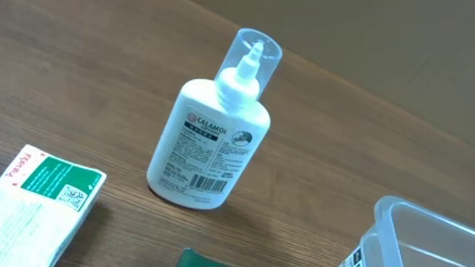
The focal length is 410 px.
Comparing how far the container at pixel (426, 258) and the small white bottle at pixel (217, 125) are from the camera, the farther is the container.
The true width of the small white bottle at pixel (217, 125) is 0.061 m.
